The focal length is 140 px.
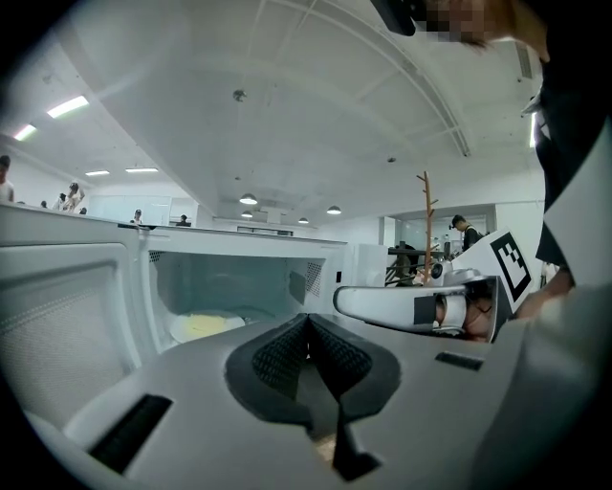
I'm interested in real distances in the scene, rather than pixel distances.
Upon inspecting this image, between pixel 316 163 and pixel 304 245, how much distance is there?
4.35 metres

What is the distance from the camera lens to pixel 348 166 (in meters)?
3.89

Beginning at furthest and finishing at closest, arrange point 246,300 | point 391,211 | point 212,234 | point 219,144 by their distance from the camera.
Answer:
point 391,211 > point 219,144 > point 246,300 > point 212,234

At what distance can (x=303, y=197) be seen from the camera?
19.953 ft

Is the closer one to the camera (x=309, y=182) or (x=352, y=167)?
(x=352, y=167)

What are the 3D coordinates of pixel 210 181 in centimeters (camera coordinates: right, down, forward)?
(-288.7, -194.6, 376.4)

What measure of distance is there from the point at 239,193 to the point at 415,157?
620.3cm

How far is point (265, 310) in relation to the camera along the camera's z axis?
389mm

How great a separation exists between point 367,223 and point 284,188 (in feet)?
11.20

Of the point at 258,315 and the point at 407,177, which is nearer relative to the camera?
the point at 258,315

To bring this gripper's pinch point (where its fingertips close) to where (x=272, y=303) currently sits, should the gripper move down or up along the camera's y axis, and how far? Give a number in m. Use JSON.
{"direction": "down", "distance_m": 0.134}

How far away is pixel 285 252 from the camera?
223 mm

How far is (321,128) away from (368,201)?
2911 mm

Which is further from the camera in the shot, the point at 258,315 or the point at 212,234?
the point at 258,315

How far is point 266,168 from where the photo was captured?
4.10 meters

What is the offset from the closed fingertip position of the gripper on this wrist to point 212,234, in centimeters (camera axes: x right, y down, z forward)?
(-13.2, -6.7, 6.5)

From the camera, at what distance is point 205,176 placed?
327.2 cm

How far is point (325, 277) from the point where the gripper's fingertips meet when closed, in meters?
0.15

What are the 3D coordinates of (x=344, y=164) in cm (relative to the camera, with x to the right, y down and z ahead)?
(114.2, -235.9, 383.1)

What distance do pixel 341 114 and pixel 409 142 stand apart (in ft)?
5.83

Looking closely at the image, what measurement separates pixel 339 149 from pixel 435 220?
3855 millimetres

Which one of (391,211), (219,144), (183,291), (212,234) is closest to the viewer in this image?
(212,234)

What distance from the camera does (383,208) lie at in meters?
4.24

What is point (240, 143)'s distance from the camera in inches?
114.32

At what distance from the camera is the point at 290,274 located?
420mm

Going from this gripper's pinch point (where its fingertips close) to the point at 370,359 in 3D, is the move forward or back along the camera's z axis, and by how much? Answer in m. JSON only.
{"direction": "back", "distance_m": 0.055}

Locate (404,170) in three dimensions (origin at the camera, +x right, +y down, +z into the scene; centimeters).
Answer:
(287.8, -217.1, 349.2)
